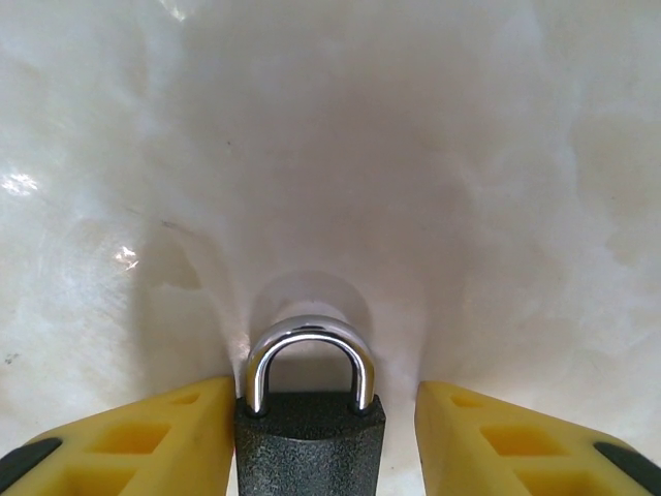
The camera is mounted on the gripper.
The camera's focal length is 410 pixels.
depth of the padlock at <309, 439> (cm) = 8.2
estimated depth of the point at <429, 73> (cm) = 6.8
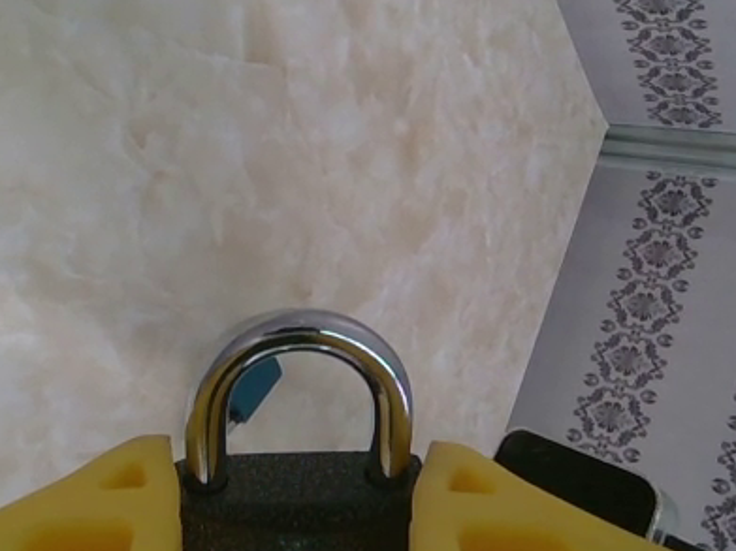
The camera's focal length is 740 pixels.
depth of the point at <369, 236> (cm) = 47.6
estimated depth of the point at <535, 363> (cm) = 83.1
